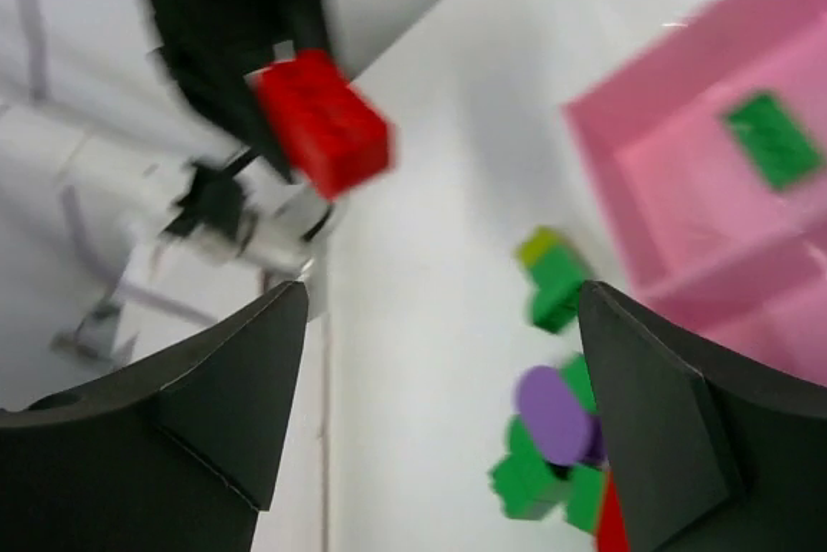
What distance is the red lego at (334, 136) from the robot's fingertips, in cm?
10 cm
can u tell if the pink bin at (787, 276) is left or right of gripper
right
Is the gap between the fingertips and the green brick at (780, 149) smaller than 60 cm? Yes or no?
yes
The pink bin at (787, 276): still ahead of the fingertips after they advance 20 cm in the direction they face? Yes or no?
no
